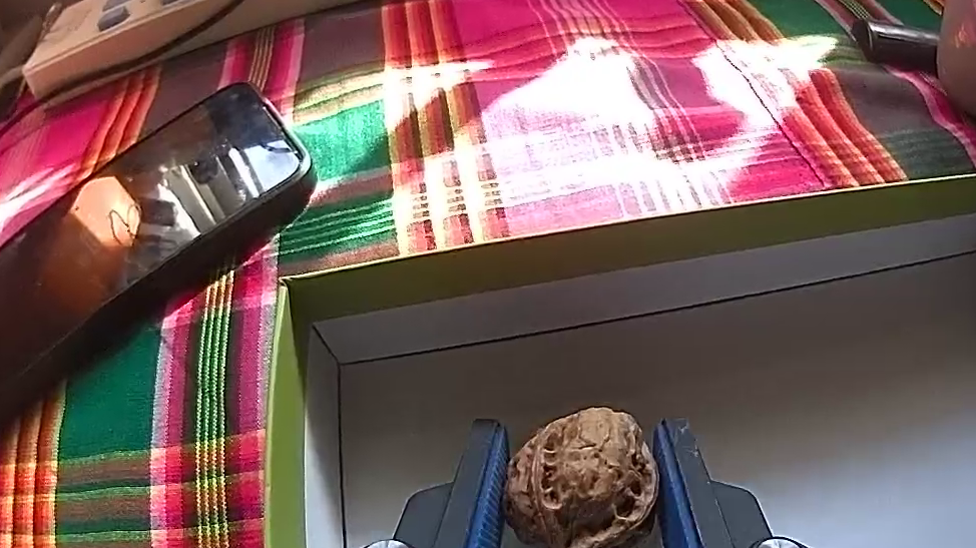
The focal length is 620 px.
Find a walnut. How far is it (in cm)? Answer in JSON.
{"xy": [580, 487], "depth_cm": 9.6}
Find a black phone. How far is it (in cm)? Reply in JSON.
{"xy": [157, 220], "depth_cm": 15.7}
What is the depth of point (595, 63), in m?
0.210
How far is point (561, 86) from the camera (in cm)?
20.3
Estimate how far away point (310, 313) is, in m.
0.121
